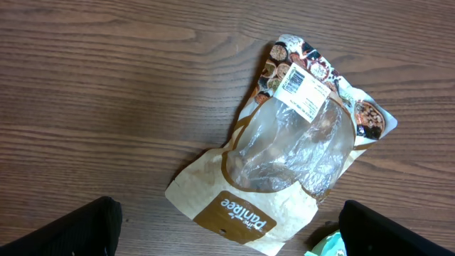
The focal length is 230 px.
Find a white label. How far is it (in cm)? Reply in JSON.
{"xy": [302, 88], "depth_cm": 21.7}
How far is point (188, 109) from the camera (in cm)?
25.8
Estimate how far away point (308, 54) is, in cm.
22.5
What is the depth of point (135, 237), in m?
0.265
